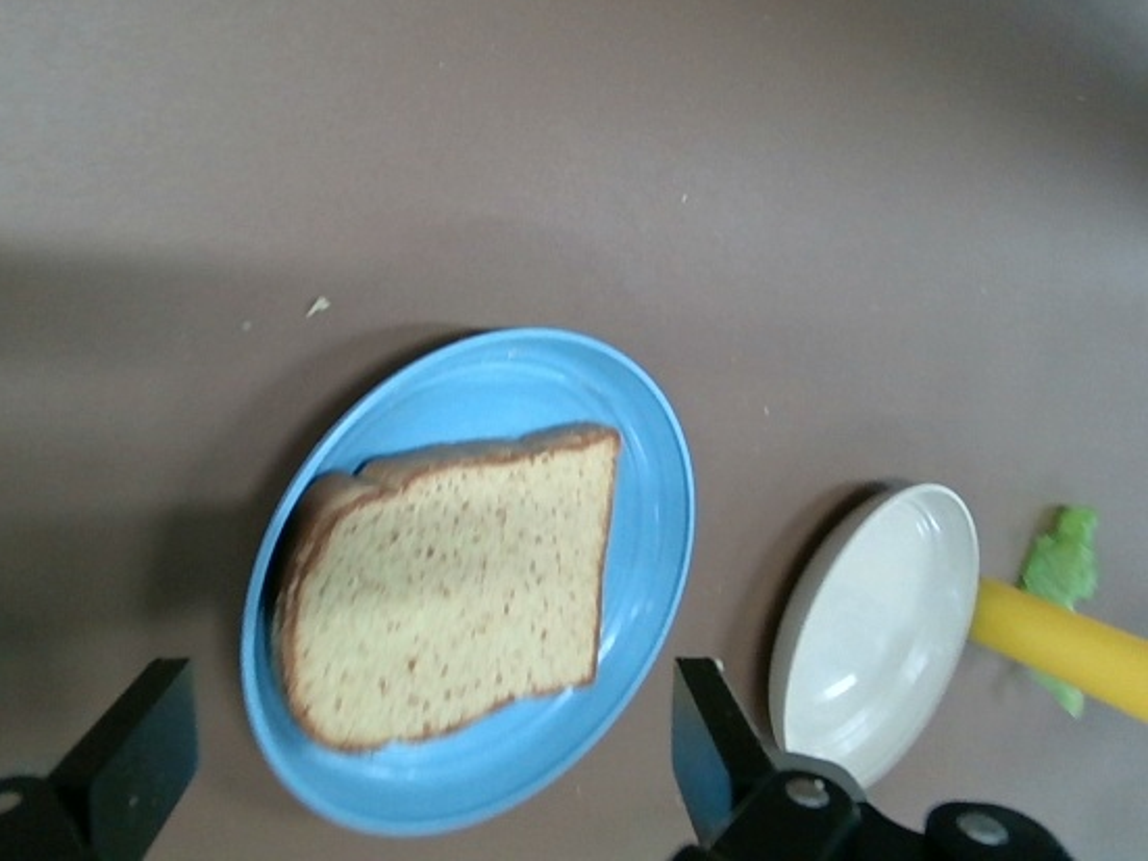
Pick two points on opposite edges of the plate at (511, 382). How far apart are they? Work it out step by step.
Actual size ≈ 20.4 cm
Edge pixels: (314, 810), (619, 352)
Size in the image = √((619 − 314)² + (810 − 352)²) = 550 px
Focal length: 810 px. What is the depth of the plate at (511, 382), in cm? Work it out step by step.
Distance from the camera = focal length × actual size / size in the image = 810 × 20.4 / 550 = 30.0 cm
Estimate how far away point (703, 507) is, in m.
0.41
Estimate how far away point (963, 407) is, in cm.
53.8
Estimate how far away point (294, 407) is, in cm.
27.6
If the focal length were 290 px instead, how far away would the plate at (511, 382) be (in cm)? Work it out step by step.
Distance from the camera = focal length × actual size / size in the image = 290 × 20.4 / 550 = 10.8 cm
